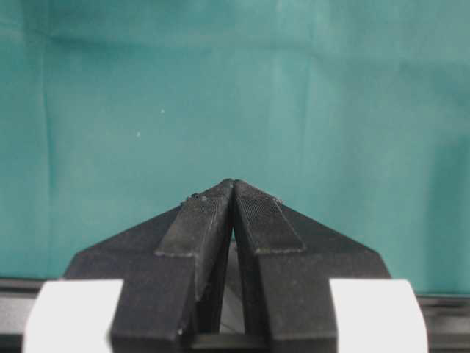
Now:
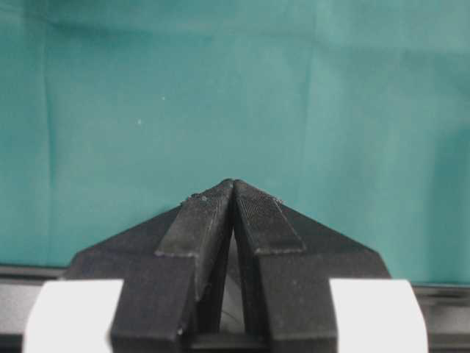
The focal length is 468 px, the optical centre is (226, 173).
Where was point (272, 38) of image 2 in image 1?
[270, 50]
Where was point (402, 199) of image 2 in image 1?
[401, 209]
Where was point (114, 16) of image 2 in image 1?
[113, 29]
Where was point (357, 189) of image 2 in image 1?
[356, 199]
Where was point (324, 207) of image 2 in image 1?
[324, 218]
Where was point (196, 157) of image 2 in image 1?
[195, 169]
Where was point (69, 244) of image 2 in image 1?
[68, 256]
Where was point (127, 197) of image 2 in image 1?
[126, 208]
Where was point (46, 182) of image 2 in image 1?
[46, 194]
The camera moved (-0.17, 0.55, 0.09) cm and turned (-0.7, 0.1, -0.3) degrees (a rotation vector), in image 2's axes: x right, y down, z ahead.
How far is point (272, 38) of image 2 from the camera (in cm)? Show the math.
Match in image 1: (270, 50)
Lens distortion: small
Corrected for the turn = (270, 50) rotated by (0.7, -0.1, 0.3) degrees = (270, 44)
Shift in y = 44 - 38 = 6 px, too small to triangulate
Depth by eye ≈ 43.2 cm
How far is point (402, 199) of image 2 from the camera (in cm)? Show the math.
Match in image 1: (401, 209)
Lens distortion: small
Corrected for the turn = (401, 209) rotated by (0.7, -0.1, 0.3) degrees = (400, 204)
Shift in y = 204 - 199 = 5 px, too small to triangulate
Depth by eye ≈ 47.0 cm
